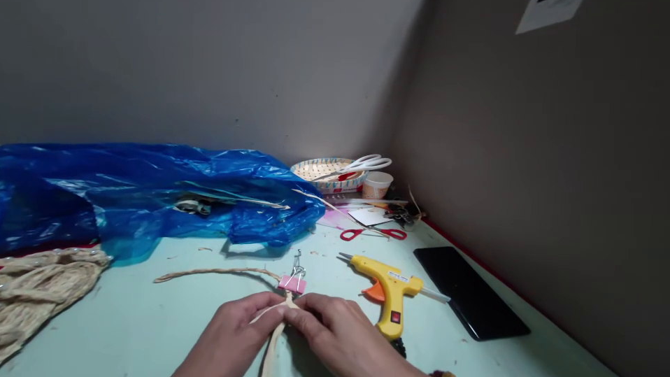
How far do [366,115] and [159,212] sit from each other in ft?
1.672

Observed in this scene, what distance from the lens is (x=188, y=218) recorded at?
1.226 feet

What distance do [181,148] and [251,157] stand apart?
0.114 meters

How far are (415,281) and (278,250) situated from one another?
0.691 ft

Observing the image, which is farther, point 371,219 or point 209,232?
point 371,219

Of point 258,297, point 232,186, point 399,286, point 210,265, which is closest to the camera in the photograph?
point 258,297

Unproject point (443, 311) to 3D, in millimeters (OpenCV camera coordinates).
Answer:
(137, 207, 266)

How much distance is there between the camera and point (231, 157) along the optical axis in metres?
0.402

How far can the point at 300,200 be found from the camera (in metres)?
0.404

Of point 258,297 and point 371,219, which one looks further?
point 371,219

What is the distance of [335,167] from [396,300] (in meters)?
0.404

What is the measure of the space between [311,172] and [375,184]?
16.4 cm

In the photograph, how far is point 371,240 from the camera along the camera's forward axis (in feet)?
1.265

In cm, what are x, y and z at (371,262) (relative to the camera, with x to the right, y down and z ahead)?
(5.2, 14.4, 30.9)

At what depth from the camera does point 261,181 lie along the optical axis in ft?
1.486

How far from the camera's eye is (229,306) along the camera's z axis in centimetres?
19.4

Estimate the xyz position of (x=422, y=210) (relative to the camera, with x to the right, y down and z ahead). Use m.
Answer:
(0.189, 0.063, 0.471)

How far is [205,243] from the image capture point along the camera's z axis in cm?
34.7

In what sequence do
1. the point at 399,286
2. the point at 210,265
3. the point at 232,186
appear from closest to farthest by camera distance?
the point at 399,286 < the point at 210,265 < the point at 232,186

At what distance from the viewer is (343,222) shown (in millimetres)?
430

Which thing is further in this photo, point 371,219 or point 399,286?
point 371,219

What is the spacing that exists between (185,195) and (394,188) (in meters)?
0.459

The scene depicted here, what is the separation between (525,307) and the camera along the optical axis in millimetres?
274
